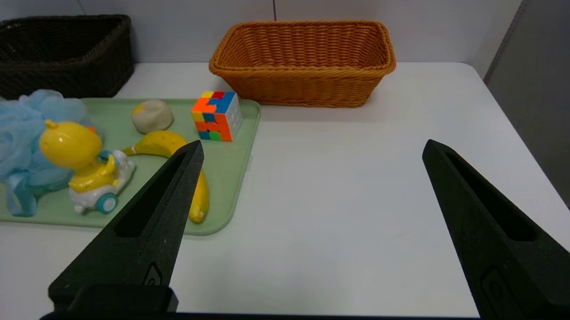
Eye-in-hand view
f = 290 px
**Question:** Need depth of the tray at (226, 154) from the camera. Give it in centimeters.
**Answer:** 43.2

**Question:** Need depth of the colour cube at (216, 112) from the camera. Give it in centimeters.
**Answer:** 41.6

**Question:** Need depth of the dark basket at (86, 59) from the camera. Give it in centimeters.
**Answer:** 48.4

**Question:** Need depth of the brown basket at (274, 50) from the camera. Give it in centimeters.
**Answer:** 58.8

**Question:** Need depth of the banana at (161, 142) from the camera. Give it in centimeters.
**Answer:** 41.4

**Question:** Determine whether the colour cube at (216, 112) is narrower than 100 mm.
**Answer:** Yes.

